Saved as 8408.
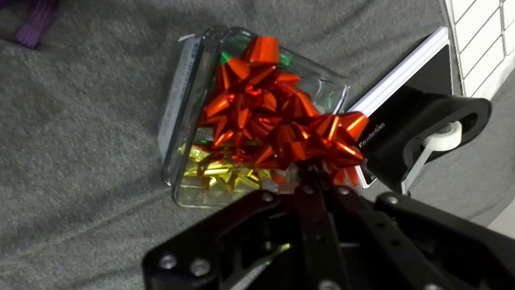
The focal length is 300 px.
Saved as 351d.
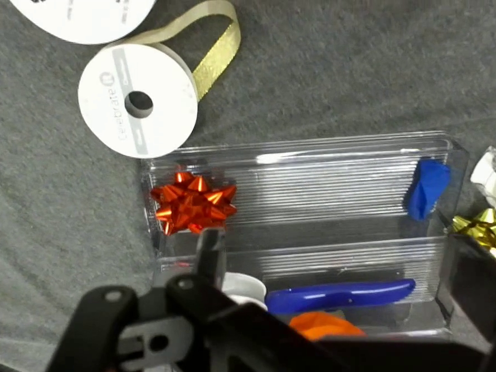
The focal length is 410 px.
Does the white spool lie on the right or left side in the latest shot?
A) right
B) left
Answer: B
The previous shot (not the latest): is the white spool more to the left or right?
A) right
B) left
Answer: A
